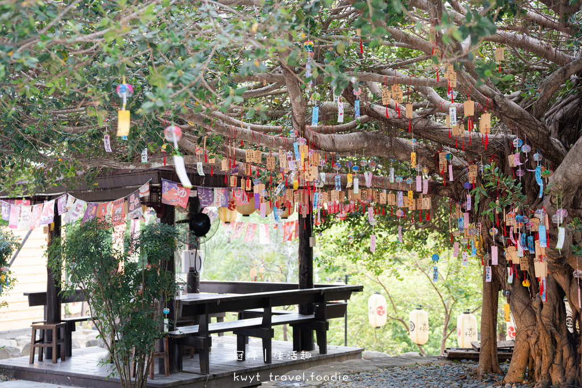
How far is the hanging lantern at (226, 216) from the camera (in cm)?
697.7
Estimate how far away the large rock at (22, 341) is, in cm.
887.5
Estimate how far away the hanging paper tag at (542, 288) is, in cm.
421.1
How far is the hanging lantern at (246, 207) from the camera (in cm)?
666.4
